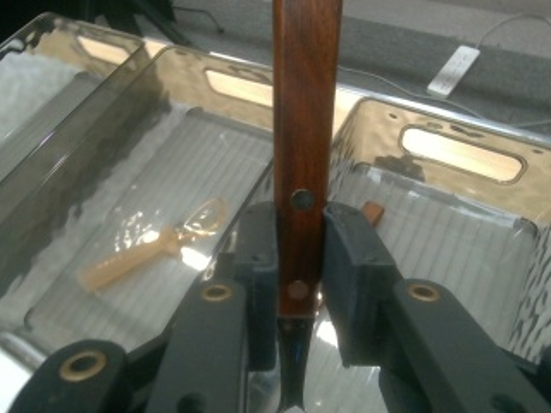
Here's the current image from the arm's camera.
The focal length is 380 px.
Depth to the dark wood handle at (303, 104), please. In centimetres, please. Roughly 7.9 cm.
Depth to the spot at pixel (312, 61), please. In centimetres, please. Roughly 7.6 cm.
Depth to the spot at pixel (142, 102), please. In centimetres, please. Roughly 34.8 cm.
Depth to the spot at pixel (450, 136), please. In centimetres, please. Roughly 26.4 cm.
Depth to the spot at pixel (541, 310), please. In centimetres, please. Roughly 22.1 cm.
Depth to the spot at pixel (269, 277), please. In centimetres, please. Roughly 7.1 cm.
